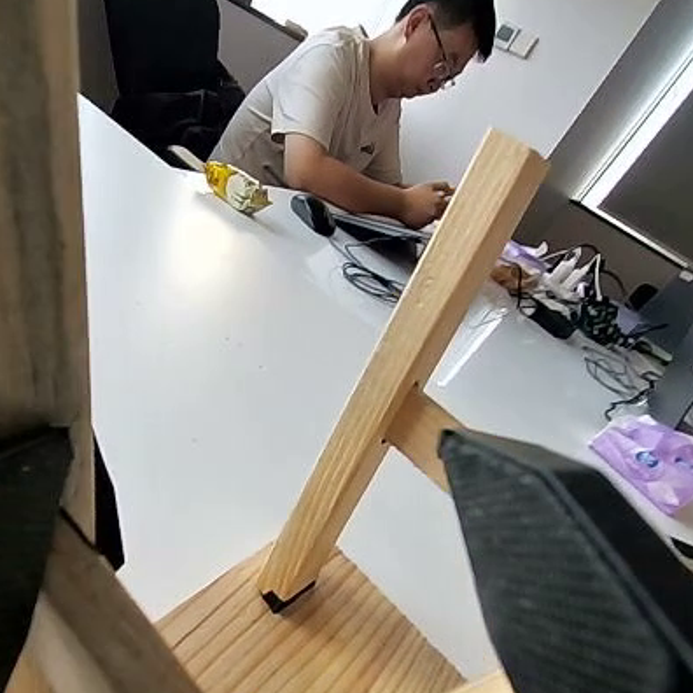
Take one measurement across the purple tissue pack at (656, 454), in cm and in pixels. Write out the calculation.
Real span ≈ 8.4 cm
Edges: (632, 483), (678, 430)
Apparent span = sqrt((678 - 632)^2 + (483 - 430)^2) = 70 px
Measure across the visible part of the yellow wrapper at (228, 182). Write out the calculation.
Real span ≈ 9.6 cm
Edges: (206, 167), (262, 205)
Apparent span = sqrt((262 - 206)^2 + (205 - 167)^2) = 68 px
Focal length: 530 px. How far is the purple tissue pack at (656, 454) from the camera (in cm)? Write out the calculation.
Depth = focal length * real span / apparent span = 530 * 8.4 / 70 = 63.6 cm
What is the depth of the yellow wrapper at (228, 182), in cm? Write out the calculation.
Depth = focal length * real span / apparent span = 530 * 9.6 / 68 = 74.8 cm
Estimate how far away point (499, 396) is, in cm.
67.7
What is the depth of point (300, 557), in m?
0.255
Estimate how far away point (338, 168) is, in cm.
103.9
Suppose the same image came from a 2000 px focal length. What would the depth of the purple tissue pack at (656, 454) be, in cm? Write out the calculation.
Depth = focal length * real span / apparent span = 2000 * 8.4 / 70 = 240.0 cm
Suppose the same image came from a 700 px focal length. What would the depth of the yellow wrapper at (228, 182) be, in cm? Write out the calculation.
Depth = focal length * real span / apparent span = 700 * 9.6 / 68 = 98.8 cm
